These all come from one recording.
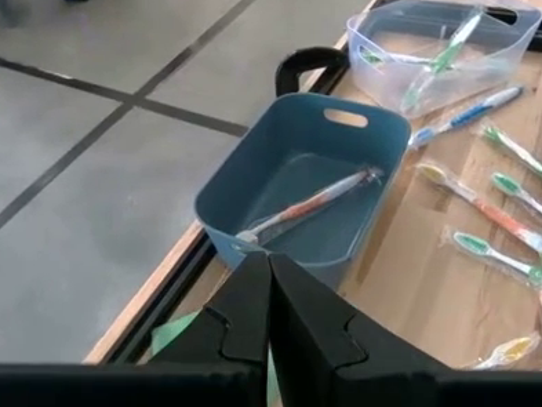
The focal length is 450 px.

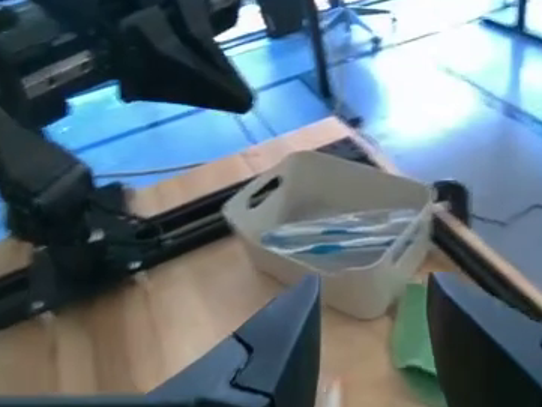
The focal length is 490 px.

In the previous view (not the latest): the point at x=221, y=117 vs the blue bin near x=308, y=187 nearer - the blue bin near x=308, y=187
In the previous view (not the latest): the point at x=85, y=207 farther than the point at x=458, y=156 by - 4 ft
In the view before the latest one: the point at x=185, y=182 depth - 6 ft
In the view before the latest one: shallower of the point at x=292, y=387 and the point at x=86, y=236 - the point at x=292, y=387
